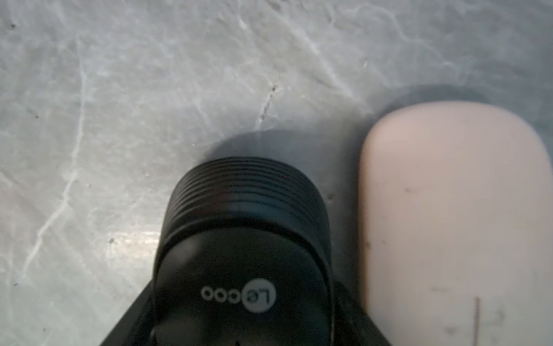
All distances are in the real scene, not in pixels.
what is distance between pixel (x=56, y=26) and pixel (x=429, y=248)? Around 14.7 centimeters.
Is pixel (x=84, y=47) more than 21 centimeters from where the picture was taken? No.
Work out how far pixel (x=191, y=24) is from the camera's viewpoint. Around 8.5 centimeters.
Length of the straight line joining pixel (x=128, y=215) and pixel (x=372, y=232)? Around 9.2 centimeters.
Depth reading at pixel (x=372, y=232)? Around 8.1 centimeters.
